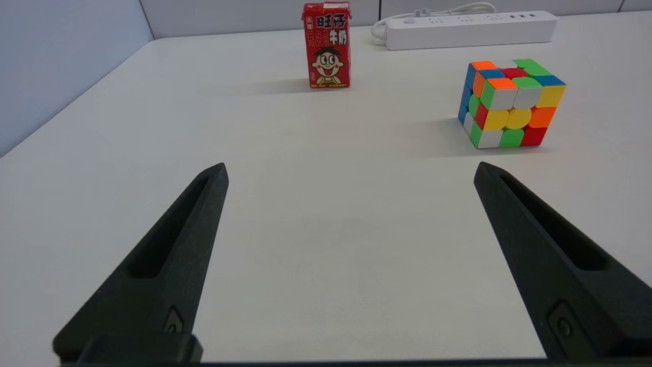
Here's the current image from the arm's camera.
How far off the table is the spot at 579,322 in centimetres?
10.0 centimeters
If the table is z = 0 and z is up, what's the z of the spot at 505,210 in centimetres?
9.6 centimeters
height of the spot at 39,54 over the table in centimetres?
5.9 centimeters
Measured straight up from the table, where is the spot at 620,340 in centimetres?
10.6 centimeters
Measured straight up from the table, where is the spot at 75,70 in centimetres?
2.8 centimeters
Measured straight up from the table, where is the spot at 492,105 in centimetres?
4.3 centimeters
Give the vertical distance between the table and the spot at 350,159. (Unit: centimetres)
0.0 centimeters
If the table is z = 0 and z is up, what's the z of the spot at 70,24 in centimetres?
7.3 centimeters
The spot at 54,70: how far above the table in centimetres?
3.9 centimeters
